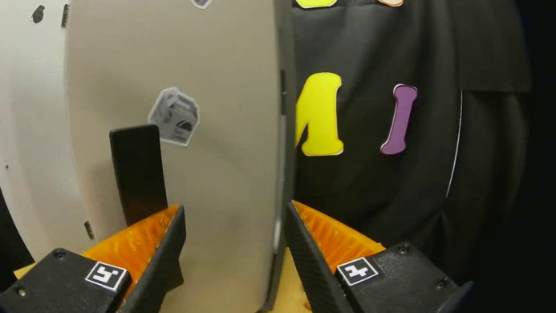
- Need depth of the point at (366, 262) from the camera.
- 8.7 centimetres.
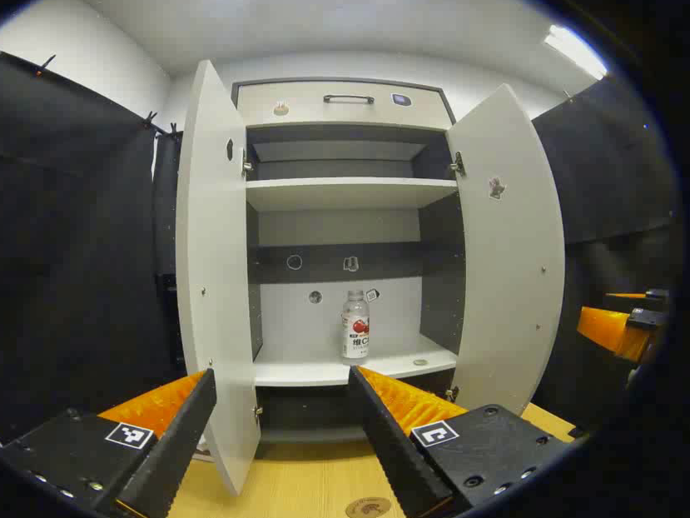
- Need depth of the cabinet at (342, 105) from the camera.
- 48.8 centimetres.
